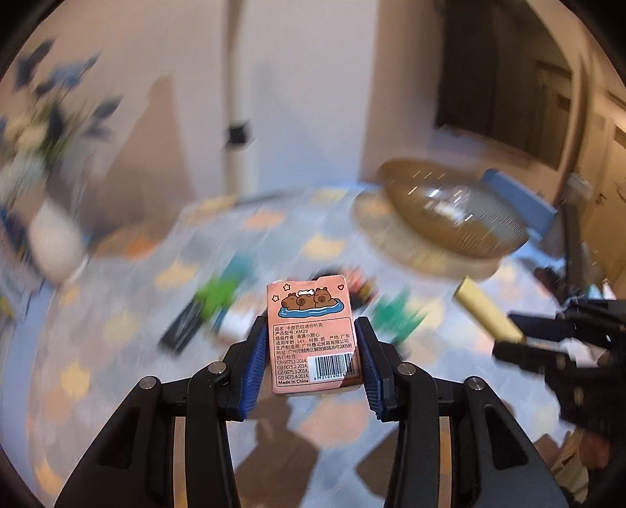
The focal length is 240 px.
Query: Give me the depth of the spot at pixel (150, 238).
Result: about 11.7 in
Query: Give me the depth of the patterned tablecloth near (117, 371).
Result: about 6.2 in
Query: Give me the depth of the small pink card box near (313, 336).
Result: about 4.1 in
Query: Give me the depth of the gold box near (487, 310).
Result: about 4.8 in
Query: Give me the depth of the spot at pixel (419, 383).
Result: about 2.7 in
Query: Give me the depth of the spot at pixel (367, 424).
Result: about 6.0 in
